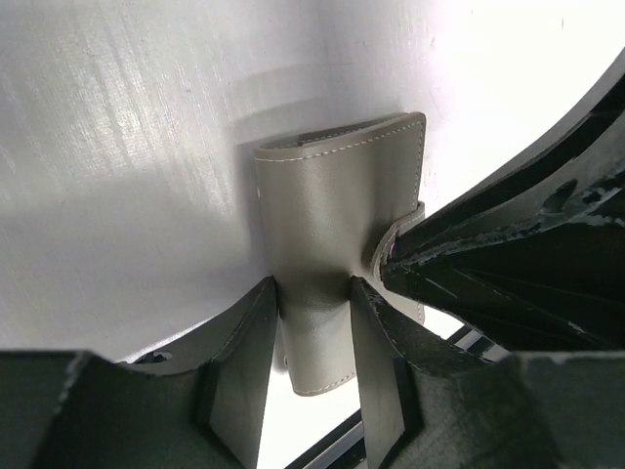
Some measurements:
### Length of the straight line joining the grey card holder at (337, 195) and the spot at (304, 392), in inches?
roughly 3.5 inches

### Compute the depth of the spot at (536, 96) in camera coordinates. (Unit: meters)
0.186 meters or so.

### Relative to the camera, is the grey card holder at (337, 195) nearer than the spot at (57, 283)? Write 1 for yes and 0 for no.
0

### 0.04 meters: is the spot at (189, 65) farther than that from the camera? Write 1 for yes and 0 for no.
1

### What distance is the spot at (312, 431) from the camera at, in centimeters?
Close to 19.5 centimeters.

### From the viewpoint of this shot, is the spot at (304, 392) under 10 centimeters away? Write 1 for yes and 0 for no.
0

